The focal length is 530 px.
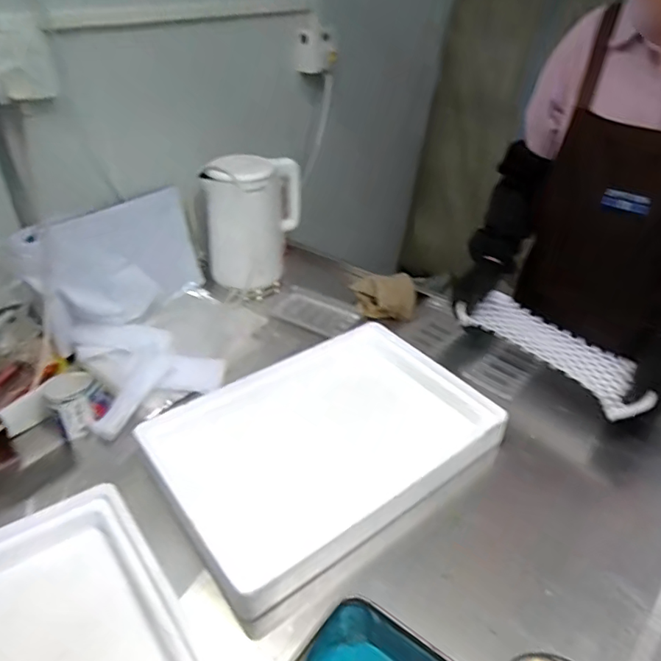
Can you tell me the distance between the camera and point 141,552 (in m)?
0.570

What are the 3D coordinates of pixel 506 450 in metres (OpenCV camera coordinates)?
(0.259, 0.176, 0.784)

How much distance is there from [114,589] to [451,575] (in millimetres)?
374

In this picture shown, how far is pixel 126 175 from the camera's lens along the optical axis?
0.938 metres

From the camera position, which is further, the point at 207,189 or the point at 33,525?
the point at 207,189

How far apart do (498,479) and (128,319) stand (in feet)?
2.193

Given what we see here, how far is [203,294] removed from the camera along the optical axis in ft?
3.519

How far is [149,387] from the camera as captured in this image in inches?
31.54

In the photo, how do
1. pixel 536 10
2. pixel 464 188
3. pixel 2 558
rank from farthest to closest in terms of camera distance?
pixel 464 188 > pixel 536 10 > pixel 2 558

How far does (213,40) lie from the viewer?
0.947 meters

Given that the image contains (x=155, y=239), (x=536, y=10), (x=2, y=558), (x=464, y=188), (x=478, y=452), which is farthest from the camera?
(x=464, y=188)

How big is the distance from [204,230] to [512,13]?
112.0 cm

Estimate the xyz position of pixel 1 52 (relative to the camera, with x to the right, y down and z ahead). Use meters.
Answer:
(-0.424, -0.359, 0.686)

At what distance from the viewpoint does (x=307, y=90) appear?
120.4 centimetres

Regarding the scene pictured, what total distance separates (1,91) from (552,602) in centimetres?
94.3

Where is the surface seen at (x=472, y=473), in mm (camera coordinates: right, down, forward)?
(205, 208, 771)

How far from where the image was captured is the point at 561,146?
85.6 centimetres

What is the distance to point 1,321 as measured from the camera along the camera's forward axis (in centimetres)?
72.3

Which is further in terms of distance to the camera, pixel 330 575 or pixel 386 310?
pixel 386 310

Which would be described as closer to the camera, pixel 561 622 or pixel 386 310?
pixel 561 622

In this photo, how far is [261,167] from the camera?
3.305 ft

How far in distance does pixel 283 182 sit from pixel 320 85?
323 millimetres

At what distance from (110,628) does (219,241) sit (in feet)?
2.344
